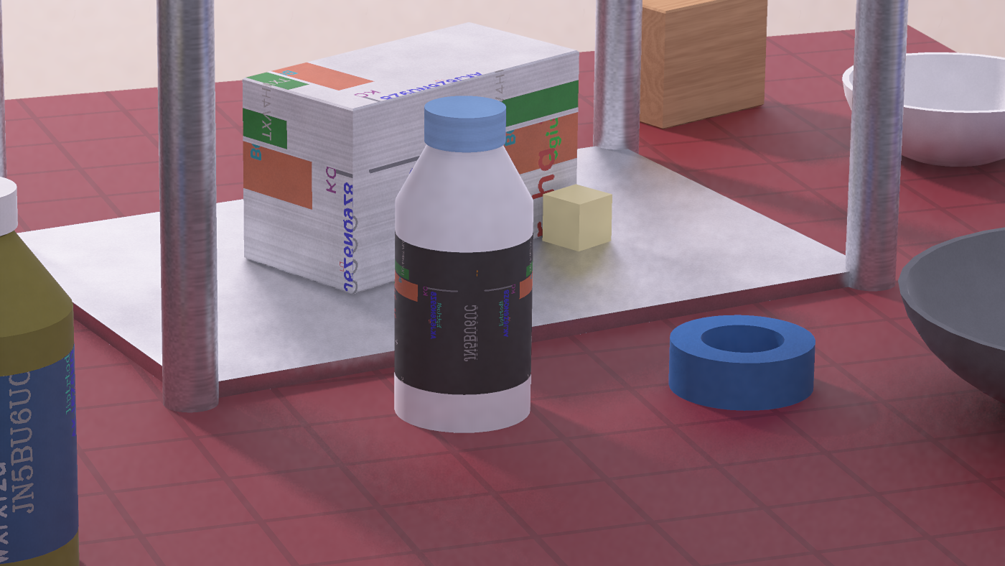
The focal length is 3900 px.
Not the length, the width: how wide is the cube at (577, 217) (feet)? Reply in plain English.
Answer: The width of the cube at (577, 217) is 0.1 feet.
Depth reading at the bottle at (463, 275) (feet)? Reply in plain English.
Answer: From where the picture was taken, the bottle at (463, 275) is about 4.7 feet away.
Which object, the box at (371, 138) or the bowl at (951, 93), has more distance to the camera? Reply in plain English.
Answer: Of the box at (371, 138) and the bowl at (951, 93), the one farther from the camera is the bowl.
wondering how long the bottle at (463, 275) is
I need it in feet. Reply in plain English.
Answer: Measured end to end, the bottle at (463, 275) is approximately 0.4 feet.
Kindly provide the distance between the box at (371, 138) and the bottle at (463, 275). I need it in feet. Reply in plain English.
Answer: Straight-line distance, the box at (371, 138) to the bottle at (463, 275): 0.5 feet.
